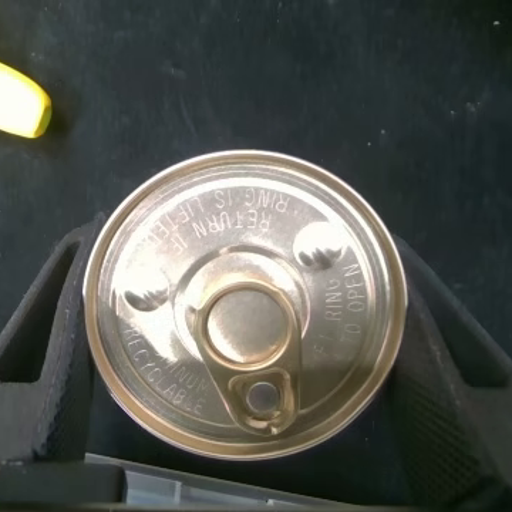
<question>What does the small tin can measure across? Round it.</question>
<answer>3in</answer>
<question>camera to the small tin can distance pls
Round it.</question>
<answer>4in</answer>
